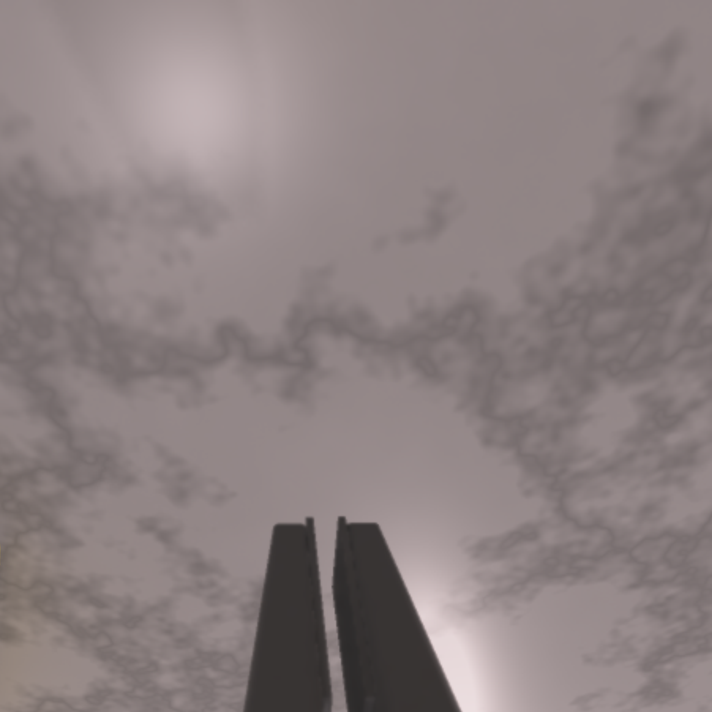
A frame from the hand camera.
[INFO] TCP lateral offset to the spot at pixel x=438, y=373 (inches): 1 to the right
